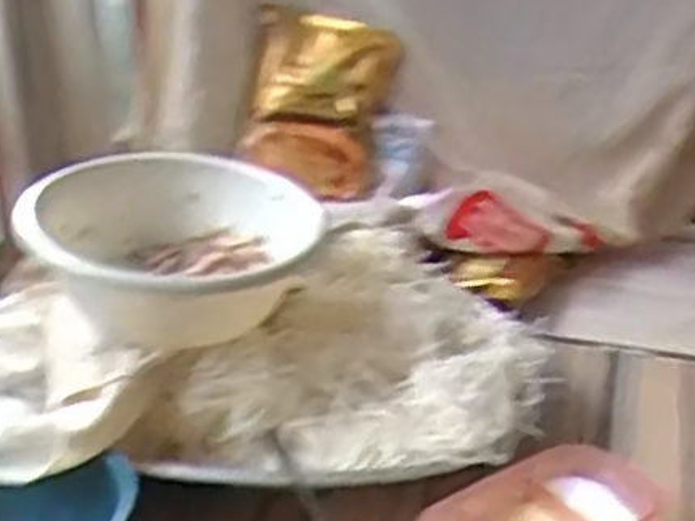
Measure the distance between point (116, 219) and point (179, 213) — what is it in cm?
6.4

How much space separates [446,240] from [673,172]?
27.0 centimetres

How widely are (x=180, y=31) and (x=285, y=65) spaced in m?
0.186

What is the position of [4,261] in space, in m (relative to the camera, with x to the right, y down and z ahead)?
(-0.356, 0.001, 1.056)

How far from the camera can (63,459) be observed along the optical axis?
749mm

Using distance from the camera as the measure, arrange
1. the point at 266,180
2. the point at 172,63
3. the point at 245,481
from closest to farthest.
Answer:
the point at 245,481 < the point at 266,180 < the point at 172,63

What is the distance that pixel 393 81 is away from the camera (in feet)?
4.185

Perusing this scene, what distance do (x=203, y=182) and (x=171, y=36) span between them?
1.515 ft

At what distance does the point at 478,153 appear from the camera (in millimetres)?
1275

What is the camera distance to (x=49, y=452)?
749 mm

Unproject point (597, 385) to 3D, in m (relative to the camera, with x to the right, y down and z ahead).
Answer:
(0.256, 0.128, 1.079)

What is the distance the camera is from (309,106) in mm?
1283

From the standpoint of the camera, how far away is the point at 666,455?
3.477 feet

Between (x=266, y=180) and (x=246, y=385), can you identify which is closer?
(x=246, y=385)

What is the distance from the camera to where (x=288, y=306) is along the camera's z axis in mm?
951

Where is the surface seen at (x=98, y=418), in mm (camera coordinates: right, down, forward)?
(-181, 115, 747)

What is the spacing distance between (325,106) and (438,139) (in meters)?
0.151

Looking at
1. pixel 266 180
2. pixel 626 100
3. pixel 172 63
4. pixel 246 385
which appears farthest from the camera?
pixel 172 63

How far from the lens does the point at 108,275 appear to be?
0.781 metres

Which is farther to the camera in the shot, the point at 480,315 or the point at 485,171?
the point at 485,171

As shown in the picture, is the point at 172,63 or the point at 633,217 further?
the point at 172,63

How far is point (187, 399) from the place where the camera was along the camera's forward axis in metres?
0.833

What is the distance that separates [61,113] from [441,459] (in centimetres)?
68.8
